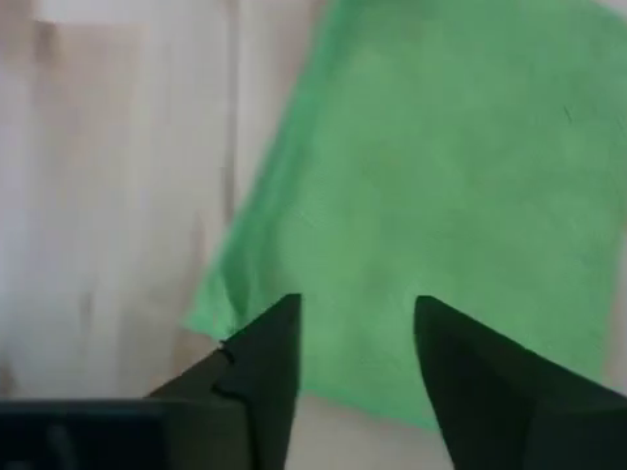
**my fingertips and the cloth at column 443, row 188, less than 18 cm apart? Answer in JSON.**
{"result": true}

